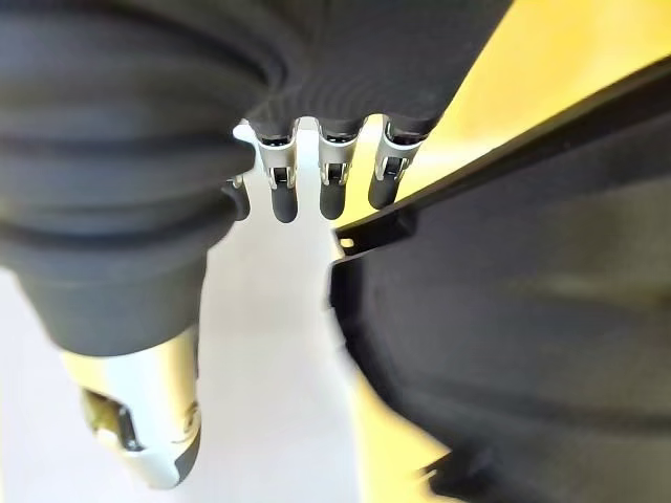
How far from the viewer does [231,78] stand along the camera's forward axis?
0.174ft

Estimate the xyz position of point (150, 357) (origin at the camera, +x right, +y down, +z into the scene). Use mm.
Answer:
(-41, 22, 80)

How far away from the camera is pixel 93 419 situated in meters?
0.098

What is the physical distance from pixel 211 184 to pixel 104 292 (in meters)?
0.029

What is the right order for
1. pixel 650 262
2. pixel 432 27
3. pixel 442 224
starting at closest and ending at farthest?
pixel 432 27
pixel 650 262
pixel 442 224

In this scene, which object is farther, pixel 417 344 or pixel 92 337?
pixel 417 344

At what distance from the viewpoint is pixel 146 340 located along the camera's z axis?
7.6cm

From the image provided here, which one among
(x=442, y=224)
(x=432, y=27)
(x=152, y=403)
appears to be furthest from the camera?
(x=442, y=224)

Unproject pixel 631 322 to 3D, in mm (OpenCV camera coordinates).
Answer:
(120, 21, 126)

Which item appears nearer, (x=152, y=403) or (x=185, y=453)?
(x=152, y=403)

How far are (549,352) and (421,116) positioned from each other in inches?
4.70

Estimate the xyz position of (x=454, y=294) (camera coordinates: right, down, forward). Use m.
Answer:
(0.067, 0.014, 0.165)

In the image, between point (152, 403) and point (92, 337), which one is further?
point (152, 403)

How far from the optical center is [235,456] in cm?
44.4

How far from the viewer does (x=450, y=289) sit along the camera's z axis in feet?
0.545

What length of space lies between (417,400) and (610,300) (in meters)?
0.107

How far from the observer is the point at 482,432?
0.171 m

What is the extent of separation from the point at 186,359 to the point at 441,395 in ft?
0.477

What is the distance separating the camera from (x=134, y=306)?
6.9cm

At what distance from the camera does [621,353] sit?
0.426 feet

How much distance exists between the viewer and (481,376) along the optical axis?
165 millimetres

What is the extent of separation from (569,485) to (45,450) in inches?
21.88

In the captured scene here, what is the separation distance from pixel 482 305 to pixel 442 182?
61 millimetres
